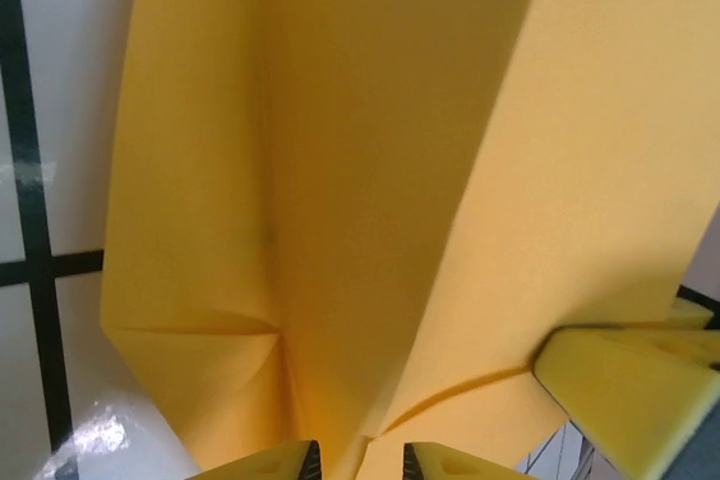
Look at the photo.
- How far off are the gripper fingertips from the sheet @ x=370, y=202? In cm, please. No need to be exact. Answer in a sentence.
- The gap between the jaw tips and the sheet @ x=370, y=202 is about 5cm.
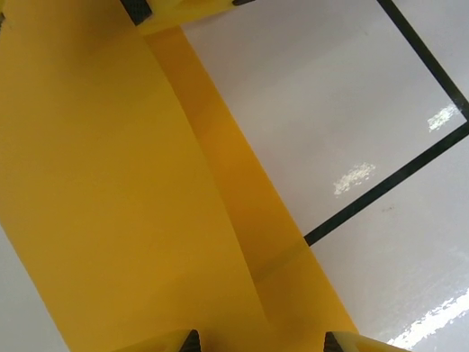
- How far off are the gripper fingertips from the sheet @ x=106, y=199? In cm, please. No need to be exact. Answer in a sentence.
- The gap between the jaw tips and the sheet @ x=106, y=199 is about 8cm.
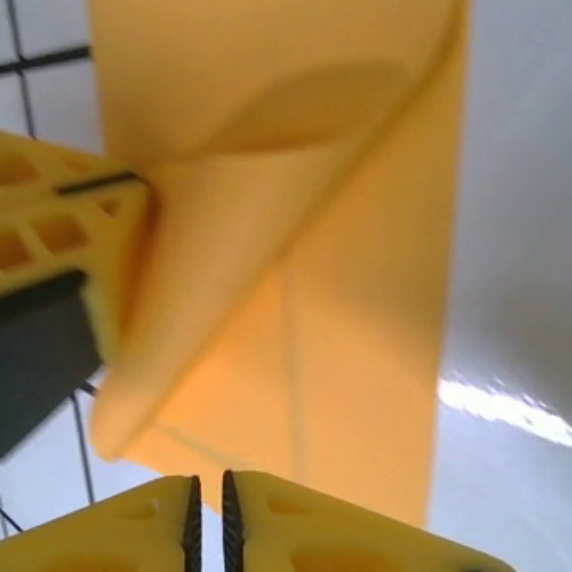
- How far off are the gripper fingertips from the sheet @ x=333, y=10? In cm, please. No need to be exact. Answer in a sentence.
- The gap between the jaw tips and the sheet @ x=333, y=10 is about 8cm.
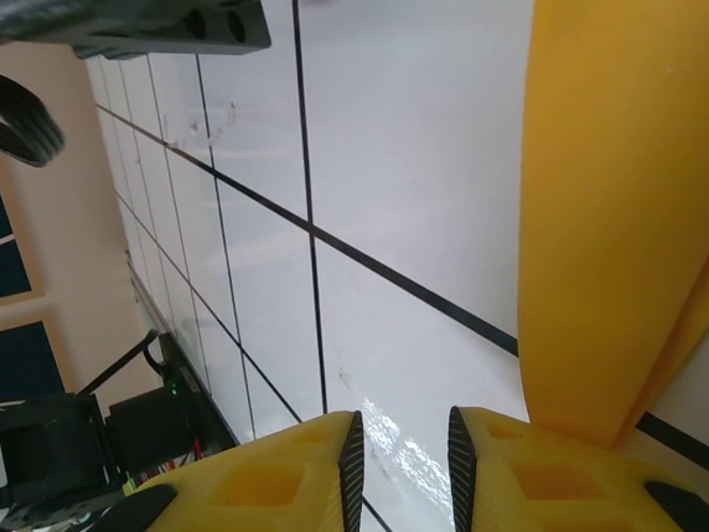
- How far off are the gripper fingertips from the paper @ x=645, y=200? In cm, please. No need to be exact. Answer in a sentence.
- The gap between the jaw tips and the paper @ x=645, y=200 is about 6cm.
